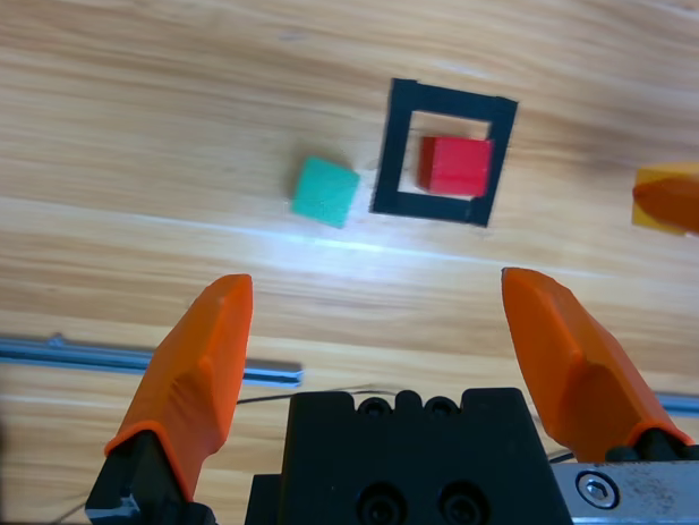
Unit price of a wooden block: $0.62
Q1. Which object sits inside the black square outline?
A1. The red cube

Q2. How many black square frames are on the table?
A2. There is one black square frame.

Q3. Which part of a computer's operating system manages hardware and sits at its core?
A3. The kernel

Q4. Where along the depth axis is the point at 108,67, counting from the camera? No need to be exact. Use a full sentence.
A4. The distance from the camera to the point at 108,67 comes out to 0.31 meters.

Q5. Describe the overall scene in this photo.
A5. A gripper with orange fingers and a black body is seen above a light wooden surface. On the surface are small coloured blocks, including one surrounded by a dark square frame. Blue rails and a thin dark cable are visible towards the lower part of the view.

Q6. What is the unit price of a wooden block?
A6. $0.62

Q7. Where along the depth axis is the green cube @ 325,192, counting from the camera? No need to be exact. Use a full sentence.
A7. From the lens, the green cube @ 325,192 is about 0.31 meters away.

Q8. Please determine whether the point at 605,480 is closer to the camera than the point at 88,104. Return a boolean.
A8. true

